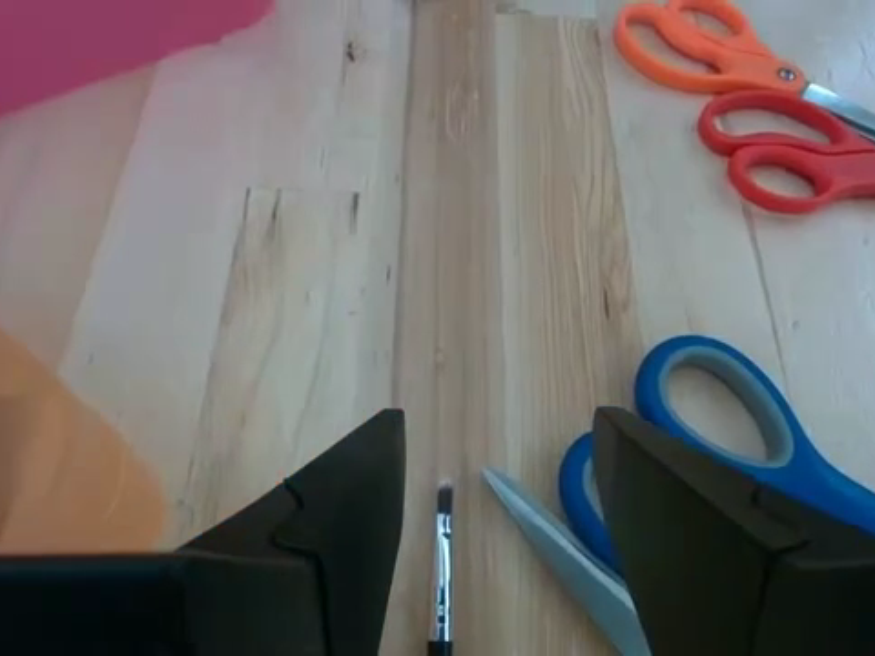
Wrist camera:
the on-screen vertical direction for getting the orange-handled scissors seen at (748, 66) to the blue scissors seen at (797, 471) is down
the orange-handled scissors seen at (748, 66) is the destination; in depth from the camera, the blue scissors seen at (797, 471) goes farther
Centring the orange-handled scissors seen at (748, 66) horizontally in the photo means moving it to the left.
the way the blue scissors seen at (797, 471) has to move sideways to be horizontally centred in the shot: left.
